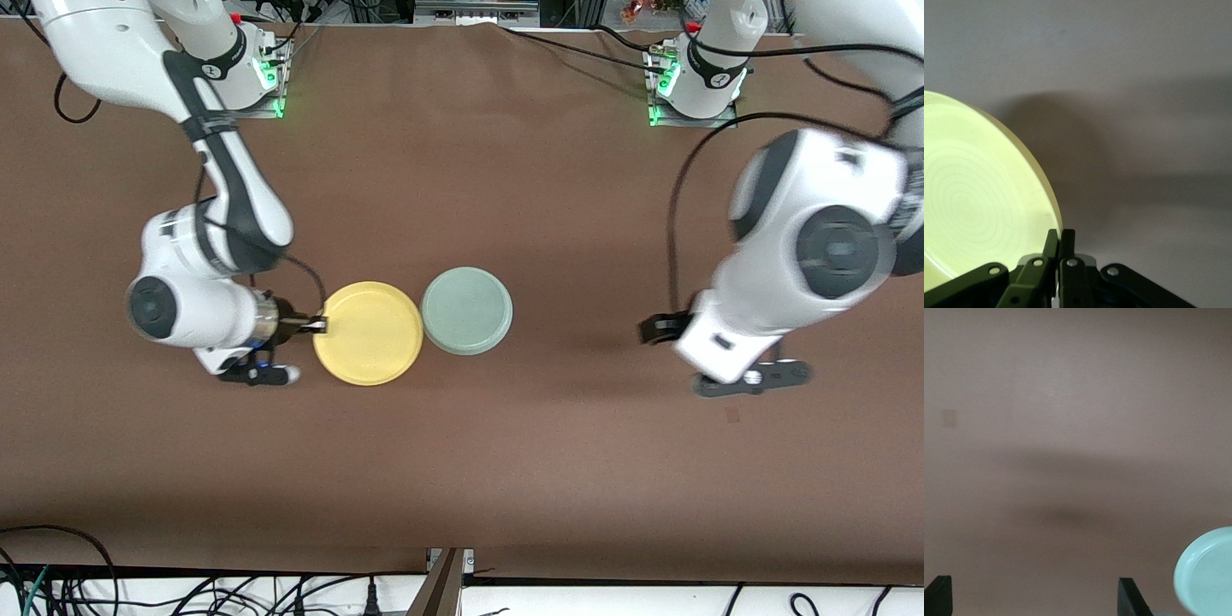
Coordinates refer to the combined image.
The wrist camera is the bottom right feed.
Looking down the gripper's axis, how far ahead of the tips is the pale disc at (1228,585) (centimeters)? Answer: 28.9 centimeters
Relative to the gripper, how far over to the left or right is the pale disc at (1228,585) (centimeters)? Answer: Right: 30.2 centimeters
